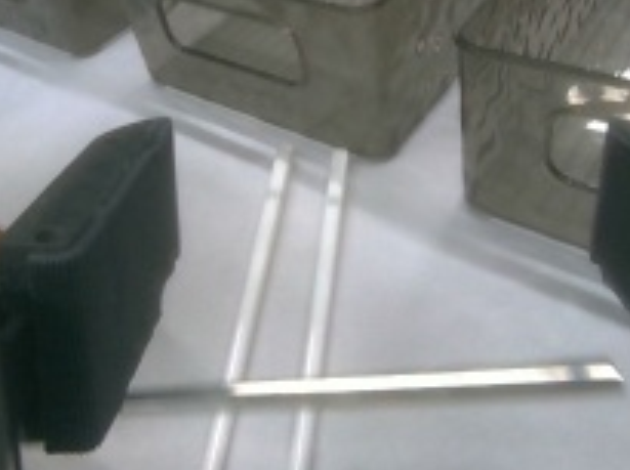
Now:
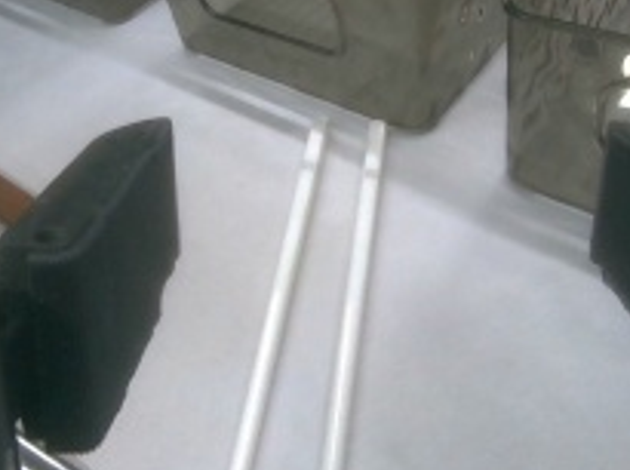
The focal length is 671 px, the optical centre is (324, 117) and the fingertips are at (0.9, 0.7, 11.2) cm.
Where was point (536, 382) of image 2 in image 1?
[493, 398]
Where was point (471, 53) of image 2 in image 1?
[429, 83]
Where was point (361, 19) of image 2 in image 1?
[322, 52]
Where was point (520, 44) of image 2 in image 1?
[472, 75]
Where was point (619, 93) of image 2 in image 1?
[564, 121]
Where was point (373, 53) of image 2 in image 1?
[334, 84]
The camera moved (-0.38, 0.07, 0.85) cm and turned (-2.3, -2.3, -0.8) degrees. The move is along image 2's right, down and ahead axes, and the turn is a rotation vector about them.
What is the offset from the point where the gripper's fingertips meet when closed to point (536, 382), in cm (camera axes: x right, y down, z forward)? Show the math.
Same point in image 1: (493, 398)
Lens distortion: small
With the camera's turn undone = (493, 398) rotated by (2.3, 2.3, 0.8) degrees = (515, 372)
Parallax in x = 515 - 536 = -21 px
Pixels from centre = 515 - 324 = 191 px
Depth = (focal length * move right - pixels from centre * move ahead) / parallax = (671 * (-0.38) - 191 * 0.85) / (-21) = (-254.98 - 162.35) / (-21) = -417.33 / (-21) = 19.9 cm
Right of the camera = (x - centre x) * depth / focal length = (536 - 324) * 19.9 / 671 = 6.3 cm
Down from the camera = (y - centre y) * depth / focal length = (382 - 117) * 19.9 / 671 = 7.9 cm
Offset = (right, down, depth) - fingertips = (6.3, 7.9, 19.9) - (0.9, 0.7, 11.2) = (5.4, 7.2, 8.7) cm
Between the fingers? no
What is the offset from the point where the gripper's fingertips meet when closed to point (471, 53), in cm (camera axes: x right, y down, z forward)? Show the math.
Same point in image 1: (429, 83)
Lens distortion: small, but there's too little parallax to triangulate reliably
Estimated depth ≈ 28.5 cm
Right of the camera = (x - centre x) * depth / focal length = (471 - 324) * 28.5 / 671 = 6.2 cm
Down from the camera = (y - centre y) * depth / focal length = (53 - 117) * 28.5 / 671 = -2.7 cm
Offset = (right, down, depth) - fingertips = (6.2, -2.7, 28.5) - (0.9, 0.7, 11.2) = (5.3, -3.4, 17.3) cm
Between the fingers? no
